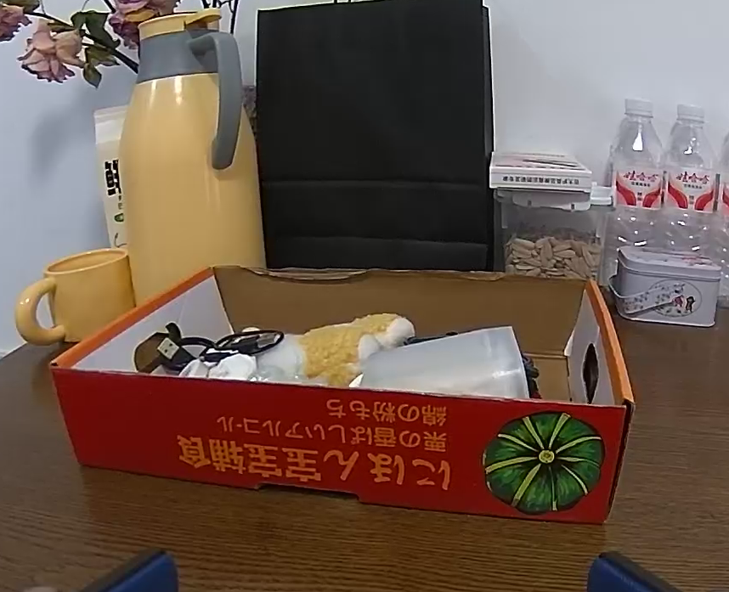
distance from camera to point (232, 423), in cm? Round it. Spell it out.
Thirty-two centimetres
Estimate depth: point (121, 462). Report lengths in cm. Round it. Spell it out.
Thirty-six centimetres
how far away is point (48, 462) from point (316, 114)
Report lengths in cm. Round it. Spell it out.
Forty-five centimetres
